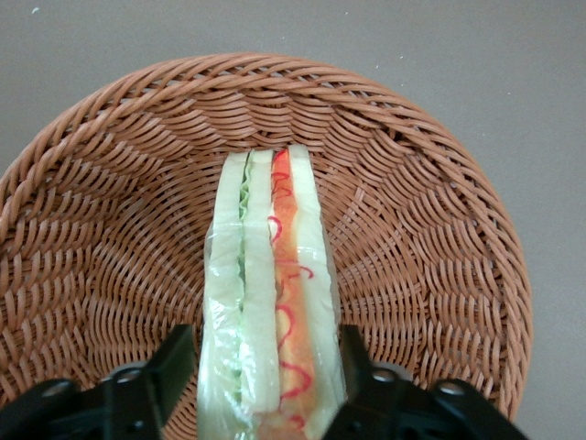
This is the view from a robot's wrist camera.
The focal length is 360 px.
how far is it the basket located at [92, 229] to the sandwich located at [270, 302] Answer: About 13.1 centimeters.
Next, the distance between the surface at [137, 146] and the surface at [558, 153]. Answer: About 26.0 centimeters.
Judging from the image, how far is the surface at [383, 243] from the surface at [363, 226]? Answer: About 1.7 centimeters.
